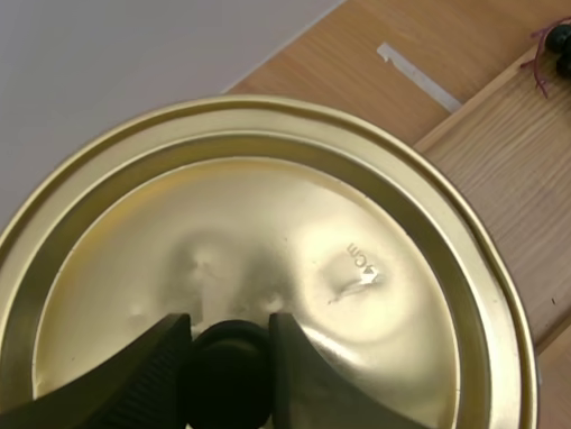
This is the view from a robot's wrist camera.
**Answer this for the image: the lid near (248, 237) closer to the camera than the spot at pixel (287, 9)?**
Yes

